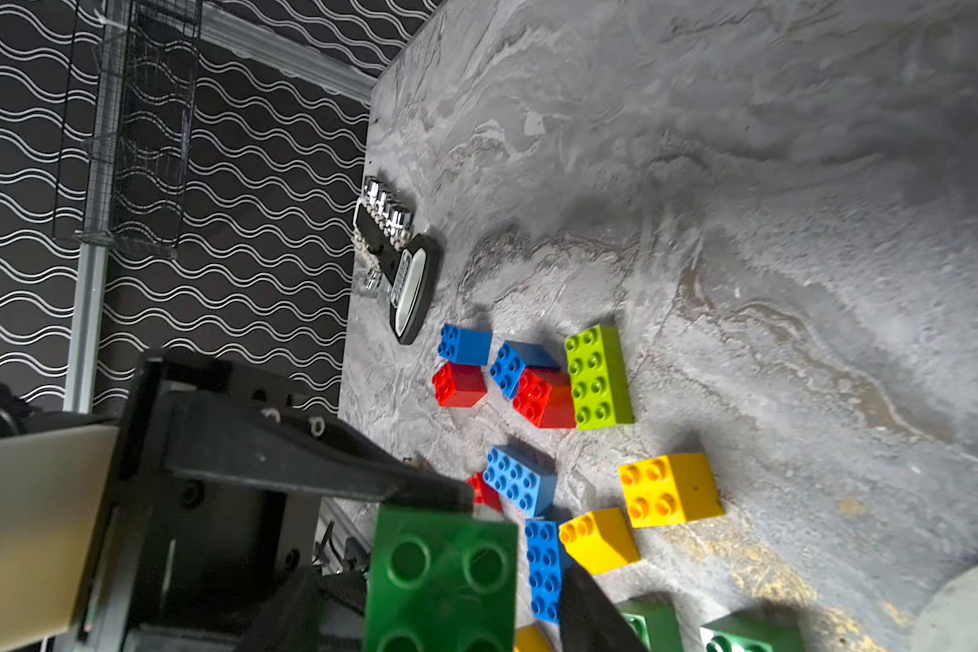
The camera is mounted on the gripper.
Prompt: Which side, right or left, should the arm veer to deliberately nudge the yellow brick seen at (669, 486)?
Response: Right.

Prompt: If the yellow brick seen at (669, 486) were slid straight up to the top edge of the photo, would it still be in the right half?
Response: Yes.

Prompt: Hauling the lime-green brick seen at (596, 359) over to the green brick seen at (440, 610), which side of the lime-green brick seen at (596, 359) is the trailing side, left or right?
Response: Right.

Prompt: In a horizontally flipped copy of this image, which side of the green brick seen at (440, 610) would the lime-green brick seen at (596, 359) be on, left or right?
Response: Left.

